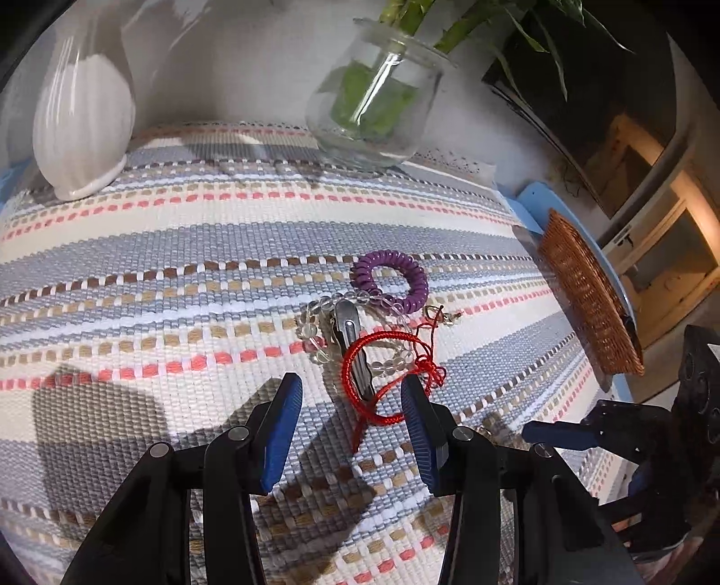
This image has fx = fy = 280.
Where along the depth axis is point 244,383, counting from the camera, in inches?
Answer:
Approx. 4.7 inches.
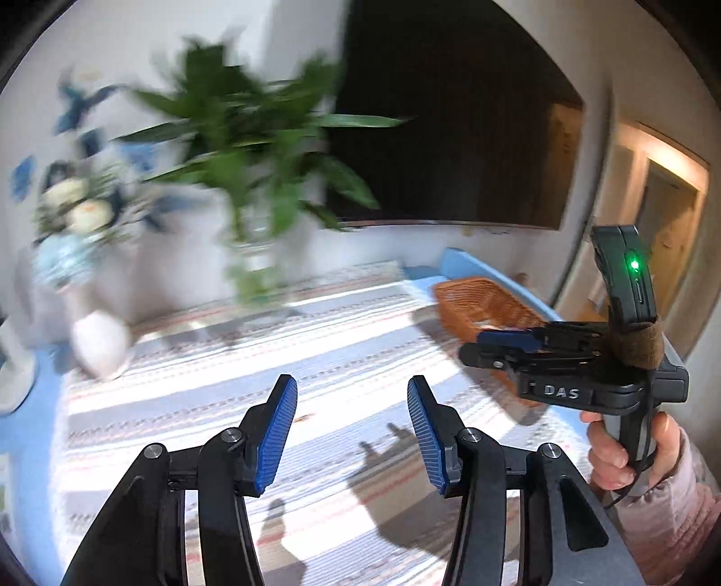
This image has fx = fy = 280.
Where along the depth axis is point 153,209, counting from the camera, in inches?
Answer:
Approx. 11.9 inches.
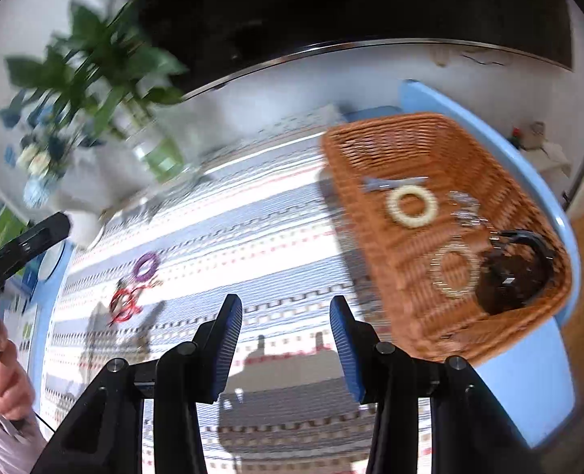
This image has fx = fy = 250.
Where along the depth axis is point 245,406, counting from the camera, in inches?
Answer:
Approx. 7.5 inches.
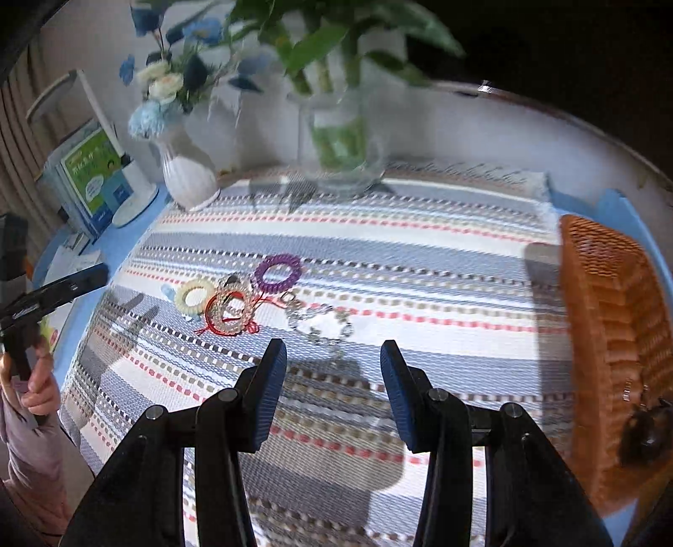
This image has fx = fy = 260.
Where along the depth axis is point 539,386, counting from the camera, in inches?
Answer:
Approx. 6.4 inches.
